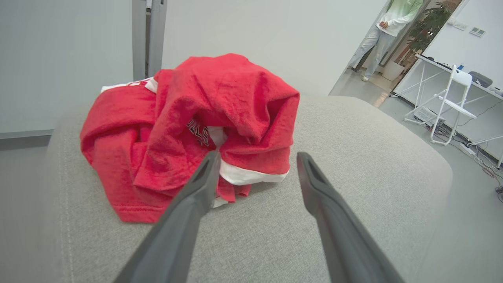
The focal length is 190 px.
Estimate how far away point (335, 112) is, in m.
0.576
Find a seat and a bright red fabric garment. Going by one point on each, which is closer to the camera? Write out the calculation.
Seat: at (460, 77), depth ≈ 202.9 cm
Bright red fabric garment: at (128, 115), depth ≈ 19.5 cm
Compare the depths: 19.5 < 202.9
Answer: bright red fabric garment
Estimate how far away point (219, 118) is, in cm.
17.8
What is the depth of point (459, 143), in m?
2.564
